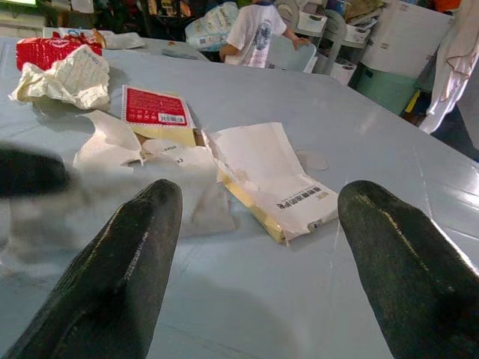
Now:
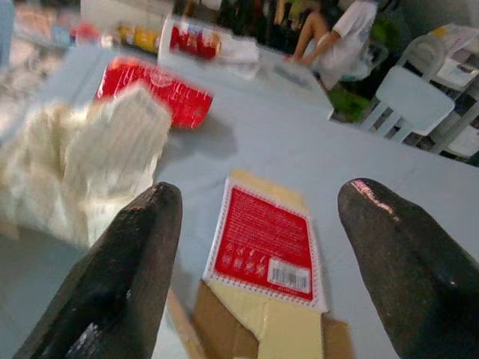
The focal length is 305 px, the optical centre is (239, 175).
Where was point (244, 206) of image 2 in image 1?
[137, 95]
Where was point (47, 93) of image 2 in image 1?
out of view
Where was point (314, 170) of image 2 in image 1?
[187, 83]
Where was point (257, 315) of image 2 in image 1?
[155, 131]
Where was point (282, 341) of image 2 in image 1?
[171, 138]
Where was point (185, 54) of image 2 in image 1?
hidden
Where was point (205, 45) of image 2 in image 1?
[89, 41]
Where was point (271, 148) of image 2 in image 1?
[154, 76]
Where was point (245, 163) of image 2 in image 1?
[136, 84]
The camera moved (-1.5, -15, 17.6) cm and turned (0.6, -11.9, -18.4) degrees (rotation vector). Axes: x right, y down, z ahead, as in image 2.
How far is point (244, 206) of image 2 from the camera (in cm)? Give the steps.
In image 1: (137, 95)
Lens distortion: small
With the camera's turn undone = (137, 95) rotated by (-0.6, 11.9, 18.4) degrees = (231, 84)
Parallax in y = 84 - 206 = -122 px
Pixels from centre = 84 - 175 = -91 px
Depth = (focal length × move down - pixels from centre × move ahead) / parallax = (305 × (-15) - (-91) × 17.6) / (-122) = (-4575 - (-1601.6)) / (-122) = -2973.4 / (-122) = 24.4 cm
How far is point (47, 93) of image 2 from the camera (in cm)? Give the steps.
In image 1: out of view, so can't triangulate
Estimated depth ≈ 27.4 cm
